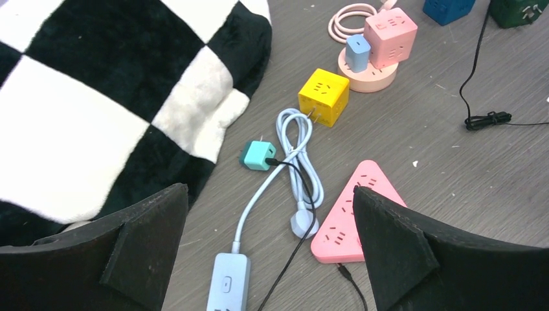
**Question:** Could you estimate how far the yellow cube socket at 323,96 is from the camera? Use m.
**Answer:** approximately 0.417 m

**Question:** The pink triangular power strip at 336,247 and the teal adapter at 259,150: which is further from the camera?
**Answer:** the teal adapter

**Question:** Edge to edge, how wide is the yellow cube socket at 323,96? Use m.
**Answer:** approximately 0.074 m

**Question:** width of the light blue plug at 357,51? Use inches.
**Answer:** approximately 1.4 in

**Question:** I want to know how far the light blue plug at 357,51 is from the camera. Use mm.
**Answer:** approximately 432 mm

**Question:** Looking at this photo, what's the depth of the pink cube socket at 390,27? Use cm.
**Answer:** approximately 42.0 cm

